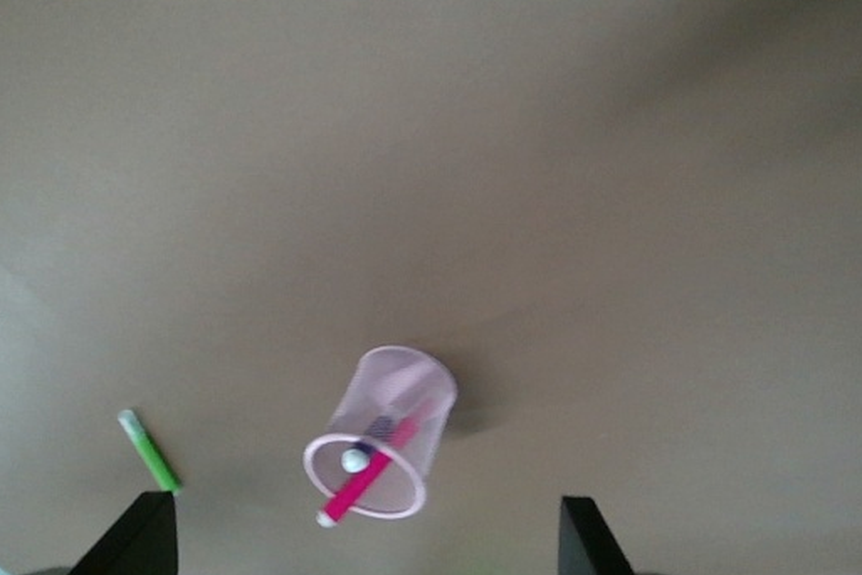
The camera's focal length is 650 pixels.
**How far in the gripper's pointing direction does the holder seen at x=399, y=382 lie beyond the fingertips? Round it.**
0.31 meters.

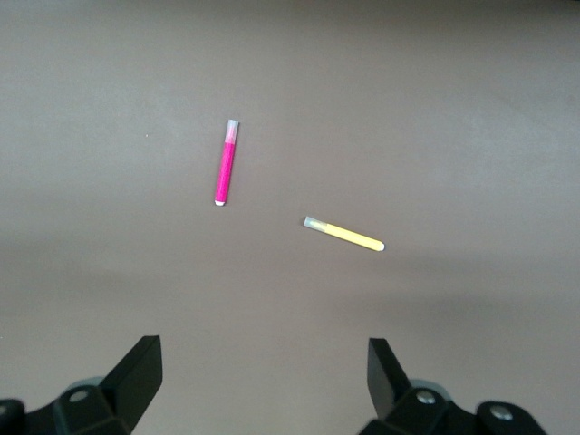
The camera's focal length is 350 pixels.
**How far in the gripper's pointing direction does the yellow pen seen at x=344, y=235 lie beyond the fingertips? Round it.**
0.40 meters.

